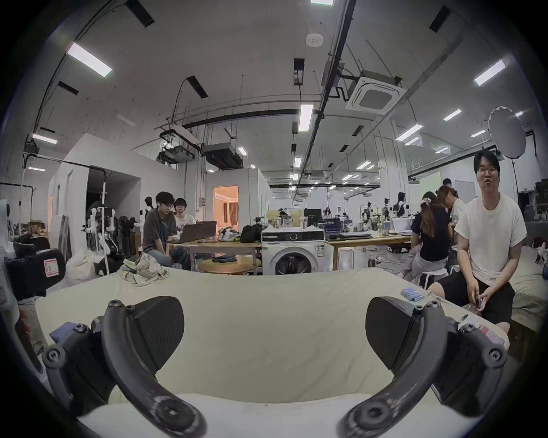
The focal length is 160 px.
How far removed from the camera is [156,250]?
58.46 inches

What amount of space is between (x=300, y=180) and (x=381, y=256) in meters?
5.919

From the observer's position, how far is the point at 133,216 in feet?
12.313

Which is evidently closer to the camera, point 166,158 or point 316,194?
point 166,158

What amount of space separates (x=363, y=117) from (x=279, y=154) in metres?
4.754

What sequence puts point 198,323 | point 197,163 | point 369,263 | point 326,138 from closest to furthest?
point 198,323 < point 369,263 < point 197,163 < point 326,138

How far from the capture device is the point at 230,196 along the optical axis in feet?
21.664

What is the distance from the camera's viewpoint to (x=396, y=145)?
5.019 metres

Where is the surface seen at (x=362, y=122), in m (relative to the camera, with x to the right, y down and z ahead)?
(3.944, -4.300, 5.673)

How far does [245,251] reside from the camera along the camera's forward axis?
152.0cm

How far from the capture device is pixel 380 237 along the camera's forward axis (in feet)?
4.576

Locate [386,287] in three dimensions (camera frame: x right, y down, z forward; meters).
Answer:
(0.603, 0.369, 0.688)

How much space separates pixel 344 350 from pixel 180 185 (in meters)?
6.902

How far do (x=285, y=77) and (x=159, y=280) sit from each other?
5.596 meters

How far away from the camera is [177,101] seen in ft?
13.563

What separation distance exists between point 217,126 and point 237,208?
3.810 meters

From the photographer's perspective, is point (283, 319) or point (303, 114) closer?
point (283, 319)

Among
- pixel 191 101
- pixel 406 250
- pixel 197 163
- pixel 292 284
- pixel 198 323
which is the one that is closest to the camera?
pixel 198 323

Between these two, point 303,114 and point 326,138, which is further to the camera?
point 326,138

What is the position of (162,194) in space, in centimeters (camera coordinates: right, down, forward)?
(-131.6, -29.1, 160.8)

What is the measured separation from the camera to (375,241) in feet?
4.421

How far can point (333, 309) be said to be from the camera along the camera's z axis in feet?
1.923

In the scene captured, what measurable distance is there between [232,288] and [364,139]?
734.8 centimetres
